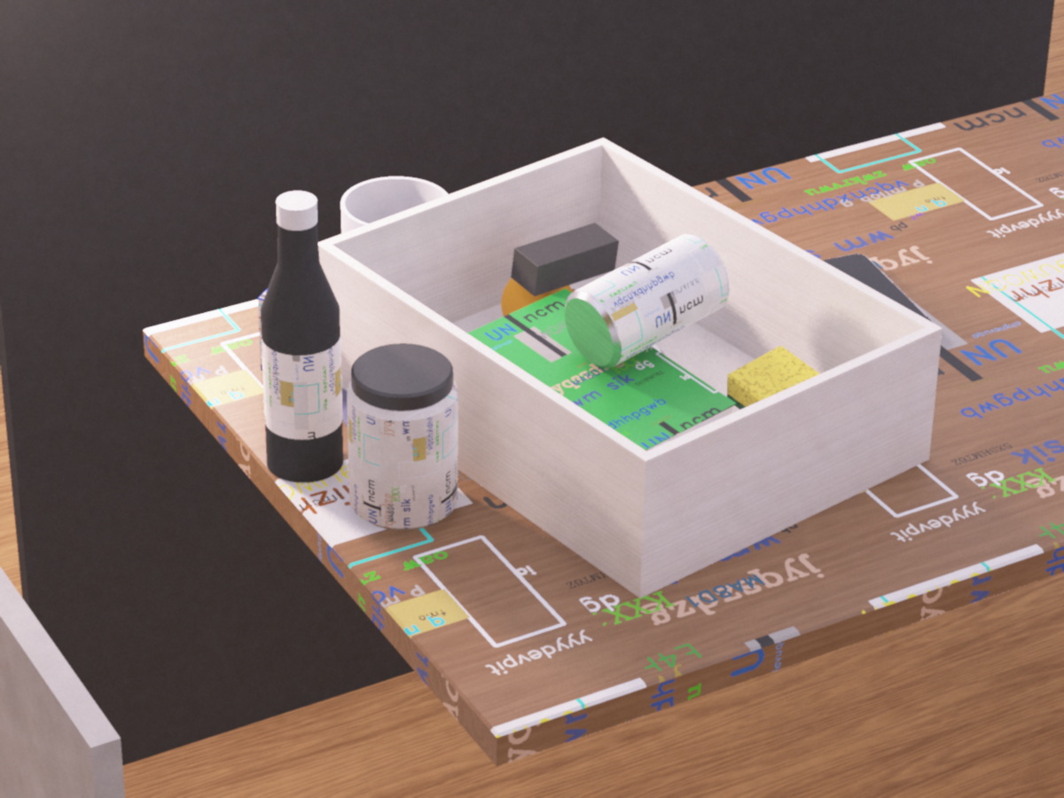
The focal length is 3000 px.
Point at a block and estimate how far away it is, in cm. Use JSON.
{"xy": [564, 259], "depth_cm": 243.3}
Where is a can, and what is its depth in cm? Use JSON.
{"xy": [646, 301], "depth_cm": 232.2}
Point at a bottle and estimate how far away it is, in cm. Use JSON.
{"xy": [301, 352], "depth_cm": 225.3}
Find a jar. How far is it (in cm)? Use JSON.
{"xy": [402, 436], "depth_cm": 221.1}
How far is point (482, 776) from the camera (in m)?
3.178
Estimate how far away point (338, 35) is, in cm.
287.8
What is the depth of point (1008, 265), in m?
2.619
